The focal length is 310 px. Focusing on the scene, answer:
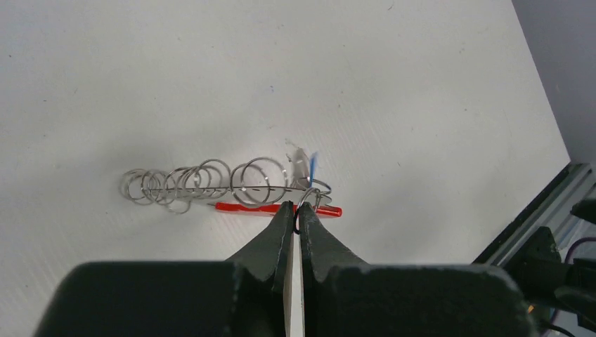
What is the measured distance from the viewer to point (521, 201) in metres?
0.46

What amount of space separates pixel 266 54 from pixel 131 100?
0.427 ft

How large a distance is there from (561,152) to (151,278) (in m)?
0.68

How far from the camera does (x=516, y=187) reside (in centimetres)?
45.5

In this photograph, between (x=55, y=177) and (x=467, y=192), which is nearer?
(x=55, y=177)

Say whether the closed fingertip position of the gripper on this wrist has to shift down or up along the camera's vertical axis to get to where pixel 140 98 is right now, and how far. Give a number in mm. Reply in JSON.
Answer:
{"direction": "up", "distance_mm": 78}

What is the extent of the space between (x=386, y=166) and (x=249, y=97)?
0.17 m

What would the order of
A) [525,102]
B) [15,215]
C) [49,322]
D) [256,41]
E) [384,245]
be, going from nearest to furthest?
1. [49,322]
2. [15,215]
3. [256,41]
4. [384,245]
5. [525,102]

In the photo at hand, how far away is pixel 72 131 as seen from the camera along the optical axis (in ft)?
0.73

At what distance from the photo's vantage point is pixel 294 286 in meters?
0.10

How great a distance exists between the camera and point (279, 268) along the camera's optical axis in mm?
72

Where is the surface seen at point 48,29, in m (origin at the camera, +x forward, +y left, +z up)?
(0.223, 0.188, 0.106)

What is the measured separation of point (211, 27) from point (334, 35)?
0.443ft

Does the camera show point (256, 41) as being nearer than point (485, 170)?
Yes

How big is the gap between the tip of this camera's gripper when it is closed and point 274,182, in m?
0.14

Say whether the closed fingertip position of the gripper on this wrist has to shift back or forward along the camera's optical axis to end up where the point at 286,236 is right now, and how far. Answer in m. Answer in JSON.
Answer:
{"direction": "back", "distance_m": 0.051}

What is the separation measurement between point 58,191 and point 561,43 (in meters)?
0.73

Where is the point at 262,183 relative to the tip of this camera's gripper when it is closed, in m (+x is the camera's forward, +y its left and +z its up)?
(0.134, 0.035, 0.007)

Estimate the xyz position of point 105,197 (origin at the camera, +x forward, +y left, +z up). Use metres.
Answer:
(0.228, 0.148, -0.020)

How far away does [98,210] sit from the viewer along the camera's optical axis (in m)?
0.23

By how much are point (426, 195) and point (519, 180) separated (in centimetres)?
20.1

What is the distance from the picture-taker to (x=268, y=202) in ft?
0.90

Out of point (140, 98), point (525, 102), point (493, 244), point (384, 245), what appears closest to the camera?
point (140, 98)

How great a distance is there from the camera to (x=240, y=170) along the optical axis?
275 mm

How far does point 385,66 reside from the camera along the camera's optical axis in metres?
0.36

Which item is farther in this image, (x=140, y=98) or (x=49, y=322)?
(x=140, y=98)

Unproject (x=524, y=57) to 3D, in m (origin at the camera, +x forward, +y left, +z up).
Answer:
(0.500, -0.371, 0.189)
